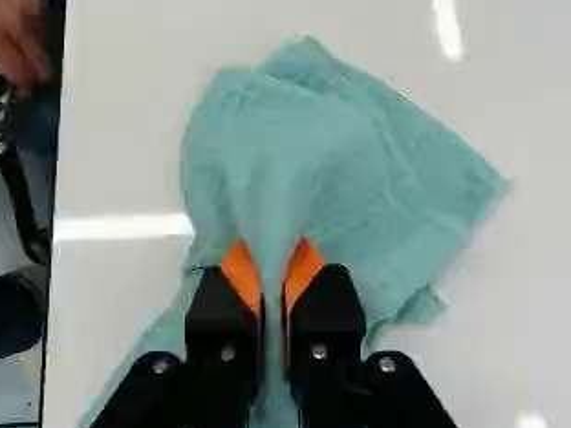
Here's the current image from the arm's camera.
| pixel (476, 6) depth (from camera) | 259 millimetres |
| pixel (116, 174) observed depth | 234 millimetres |
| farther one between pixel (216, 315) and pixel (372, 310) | pixel (372, 310) |
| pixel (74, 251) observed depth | 226 millimetres |
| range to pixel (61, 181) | 233 millimetres |
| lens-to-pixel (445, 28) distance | 255 millimetres |
